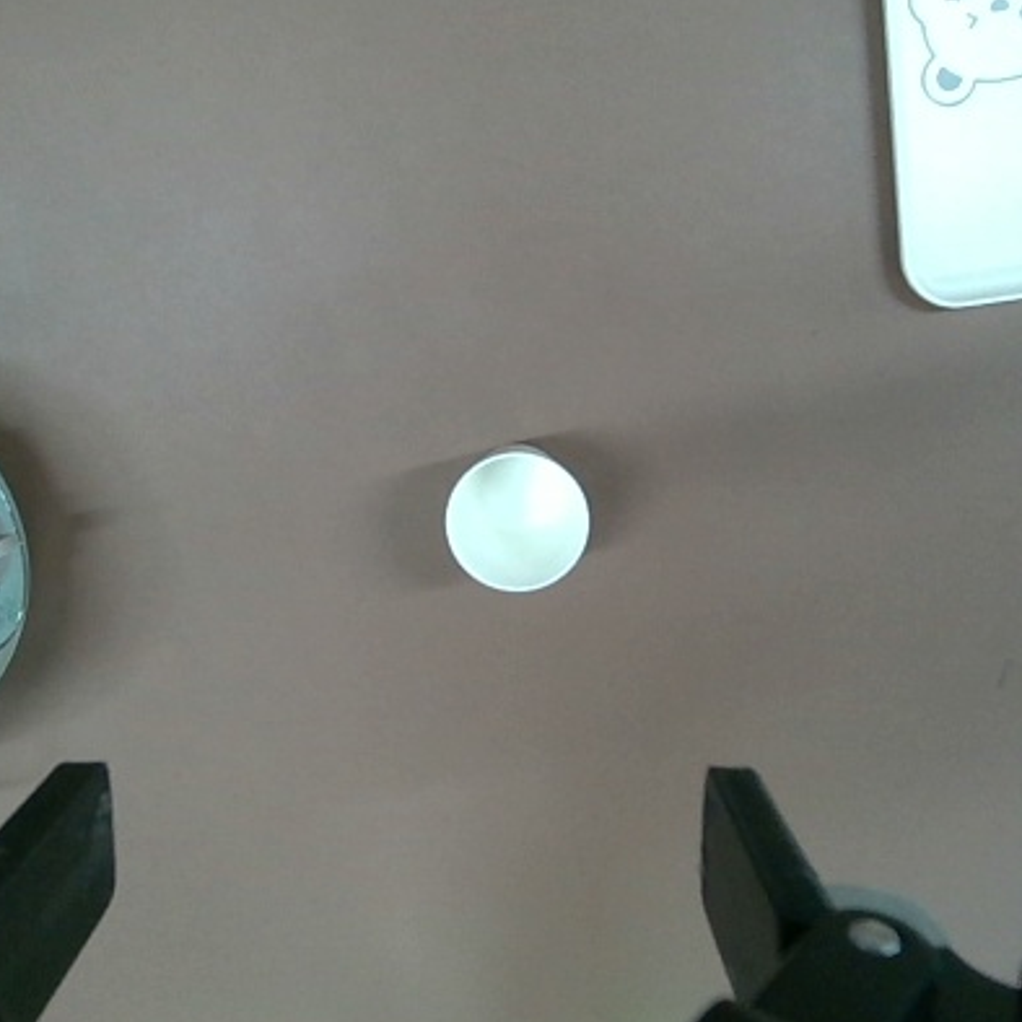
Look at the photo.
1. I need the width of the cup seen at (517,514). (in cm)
7.5
